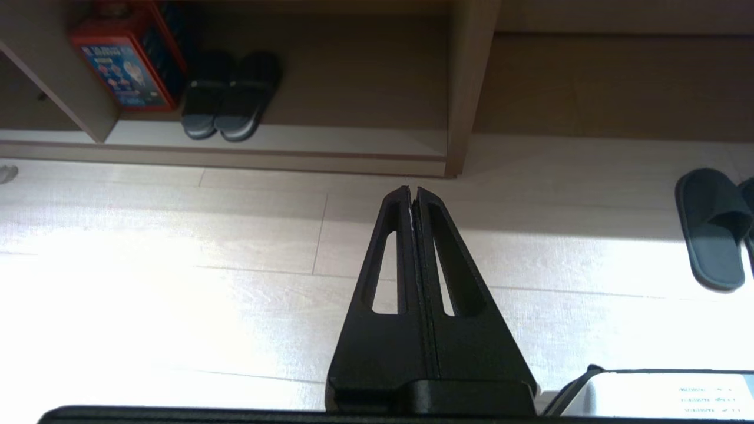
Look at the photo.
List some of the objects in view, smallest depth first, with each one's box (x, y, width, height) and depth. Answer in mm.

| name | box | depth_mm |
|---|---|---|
| dark gray slipper | [676, 168, 78, 122] | 729 |
| red box | [70, 8, 115, 102] | 790 |
| dark gray slipper | [214, 51, 68, 91] | 915 |
| dark gray slipper | [181, 51, 53, 89] | 923 |
| dark gray slipper | [0, 165, 18, 19] | 940 |

